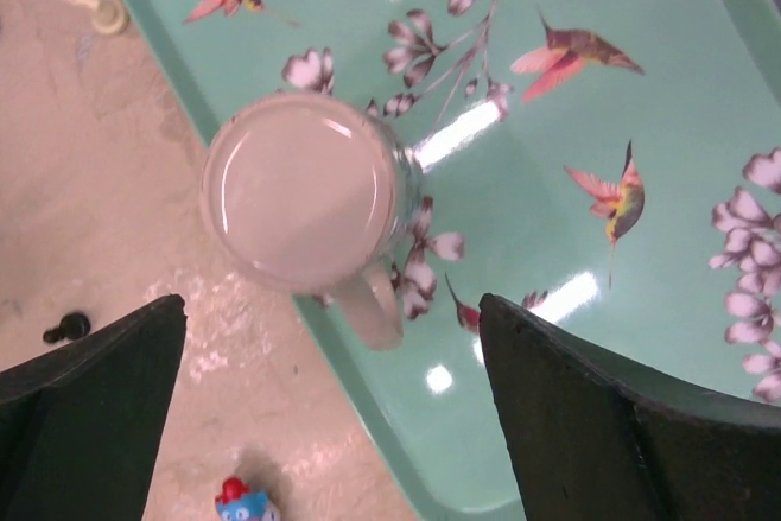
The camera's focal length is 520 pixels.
To be in line with the teal bird-and-flower tray @ (653, 344), the fingertips should slide 19 centimetres to the right.
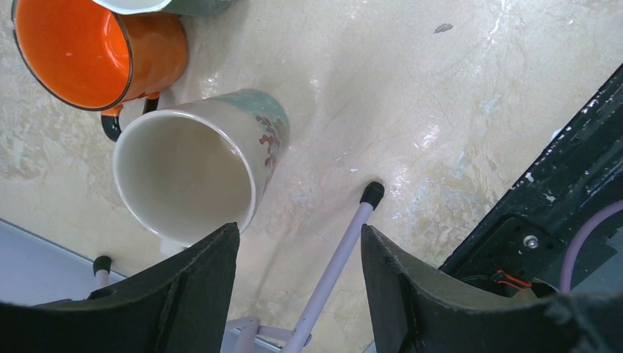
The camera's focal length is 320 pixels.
To be in line with the cream mug @ (187, 176), the fingertips should slide 9 centimetres to the left.
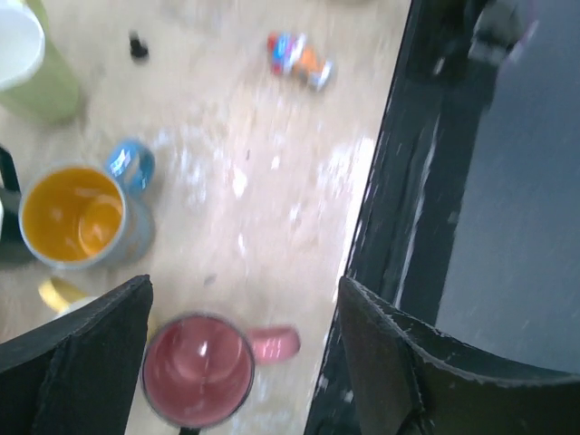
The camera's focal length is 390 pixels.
To be in line with the pink mug @ (198, 369), the fingertips should slide 6 centimetres to the left.
